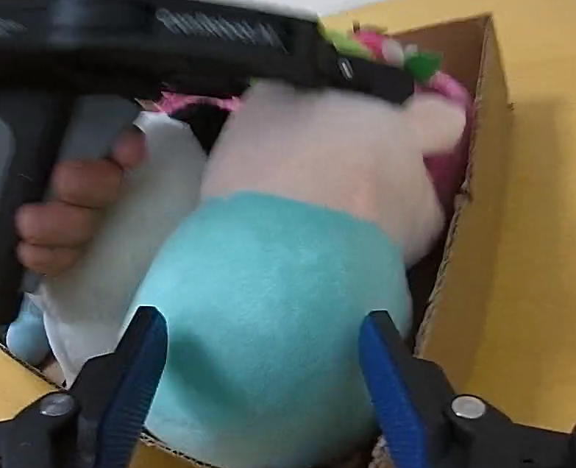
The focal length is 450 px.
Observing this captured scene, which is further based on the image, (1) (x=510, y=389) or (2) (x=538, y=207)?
(2) (x=538, y=207)

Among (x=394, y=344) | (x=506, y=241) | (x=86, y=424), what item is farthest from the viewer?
(x=506, y=241)

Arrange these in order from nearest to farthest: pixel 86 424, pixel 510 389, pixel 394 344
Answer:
pixel 86 424
pixel 394 344
pixel 510 389

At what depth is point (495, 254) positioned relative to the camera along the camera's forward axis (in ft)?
0.68

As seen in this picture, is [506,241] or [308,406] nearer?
[308,406]

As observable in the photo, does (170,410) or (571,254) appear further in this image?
(571,254)

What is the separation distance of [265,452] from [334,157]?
0.10 meters

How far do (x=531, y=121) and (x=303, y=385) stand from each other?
0.25 meters

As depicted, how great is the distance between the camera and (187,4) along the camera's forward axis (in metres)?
0.13

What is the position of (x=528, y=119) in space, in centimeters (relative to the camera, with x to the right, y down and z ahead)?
(16.8, -7.5, 27.3)

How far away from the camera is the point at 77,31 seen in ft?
0.41

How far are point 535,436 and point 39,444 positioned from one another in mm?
91

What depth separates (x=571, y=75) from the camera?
0.941ft

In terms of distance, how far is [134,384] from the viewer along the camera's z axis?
87 mm

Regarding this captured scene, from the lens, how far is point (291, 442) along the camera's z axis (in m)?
0.13

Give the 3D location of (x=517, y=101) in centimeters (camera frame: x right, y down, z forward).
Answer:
(17.5, -9.5, 29.7)

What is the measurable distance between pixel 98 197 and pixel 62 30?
0.08 meters

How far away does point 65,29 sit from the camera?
12.3 cm

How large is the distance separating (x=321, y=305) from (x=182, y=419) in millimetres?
55

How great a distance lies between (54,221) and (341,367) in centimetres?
12.7

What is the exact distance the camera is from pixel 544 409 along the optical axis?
14.4cm

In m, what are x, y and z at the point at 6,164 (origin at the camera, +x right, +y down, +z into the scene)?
(-0.113, -0.026, 0.154)

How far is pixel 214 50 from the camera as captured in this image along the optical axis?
13.6 cm
